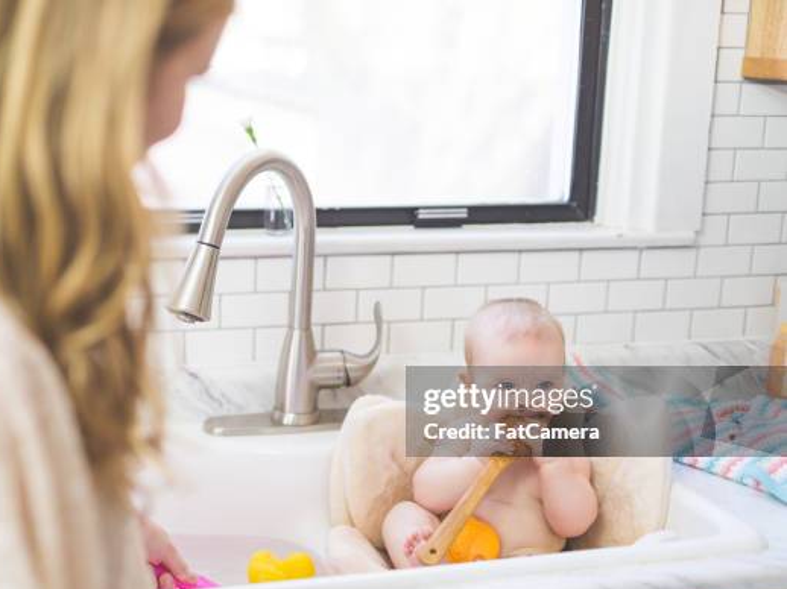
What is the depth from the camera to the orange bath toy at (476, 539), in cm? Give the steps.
Edge pixels: (447, 552), (501, 552)
Physical span across the view ≈ 7.7 cm
Apparent span = 501 - 447 = 54 px
Focal length ≈ 1180 px
Depth = focal length * physical span / apparent span = 1180 * 7.7 / 54 = 168.3 cm
